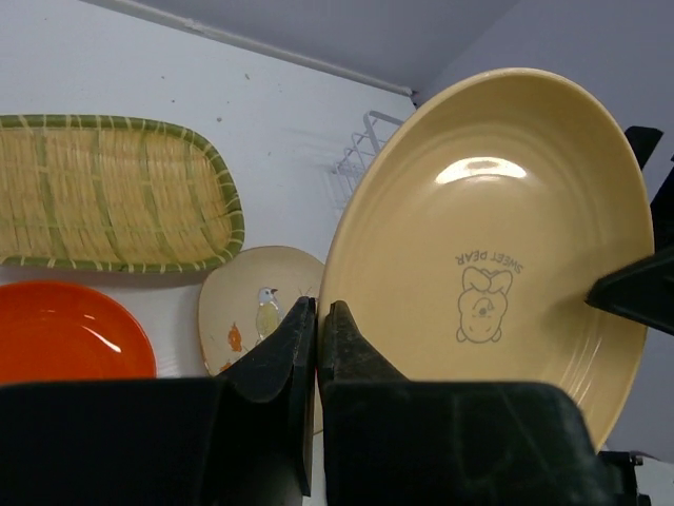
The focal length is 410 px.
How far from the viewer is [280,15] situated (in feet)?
2.091

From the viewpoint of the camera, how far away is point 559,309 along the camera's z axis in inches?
8.14

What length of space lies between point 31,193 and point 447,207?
0.328 meters

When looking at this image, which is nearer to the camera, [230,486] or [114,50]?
[230,486]

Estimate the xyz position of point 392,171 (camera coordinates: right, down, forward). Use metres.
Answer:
(0.020, -0.033, 0.155)

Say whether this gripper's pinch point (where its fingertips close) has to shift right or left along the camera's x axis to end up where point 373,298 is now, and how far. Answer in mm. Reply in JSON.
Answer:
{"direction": "right", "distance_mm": 19}

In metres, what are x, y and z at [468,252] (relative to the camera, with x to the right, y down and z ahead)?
(0.056, -0.003, 0.181)

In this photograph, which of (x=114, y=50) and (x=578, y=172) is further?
(x=114, y=50)

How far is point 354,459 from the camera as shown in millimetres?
30

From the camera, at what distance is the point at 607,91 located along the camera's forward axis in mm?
700

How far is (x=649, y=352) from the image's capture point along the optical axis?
69.7 cm

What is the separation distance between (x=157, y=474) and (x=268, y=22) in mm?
730

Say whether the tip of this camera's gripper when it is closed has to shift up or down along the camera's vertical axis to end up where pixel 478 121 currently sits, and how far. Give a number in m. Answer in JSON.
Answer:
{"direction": "up", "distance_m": 0.072}

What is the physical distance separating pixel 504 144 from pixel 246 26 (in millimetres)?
591

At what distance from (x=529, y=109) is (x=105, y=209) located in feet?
1.150

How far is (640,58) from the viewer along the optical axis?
0.664 m

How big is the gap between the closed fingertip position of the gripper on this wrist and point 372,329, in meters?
0.025

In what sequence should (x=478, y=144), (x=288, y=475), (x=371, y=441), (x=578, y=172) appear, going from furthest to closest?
(x=578, y=172) → (x=478, y=144) → (x=288, y=475) → (x=371, y=441)

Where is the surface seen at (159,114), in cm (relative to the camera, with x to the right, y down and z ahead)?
(-20.4, -16.4, 46.3)

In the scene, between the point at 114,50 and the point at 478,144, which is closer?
the point at 478,144

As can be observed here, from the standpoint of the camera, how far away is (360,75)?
815 millimetres

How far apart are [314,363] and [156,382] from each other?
0.068 metres

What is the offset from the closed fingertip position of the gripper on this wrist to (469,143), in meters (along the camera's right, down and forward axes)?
(0.060, -0.064, 0.023)

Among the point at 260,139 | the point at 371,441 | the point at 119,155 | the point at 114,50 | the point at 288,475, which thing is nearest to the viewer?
the point at 371,441

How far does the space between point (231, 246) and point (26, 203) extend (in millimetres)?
166

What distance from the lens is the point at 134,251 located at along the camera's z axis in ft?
1.181

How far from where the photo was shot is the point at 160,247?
1.252 ft
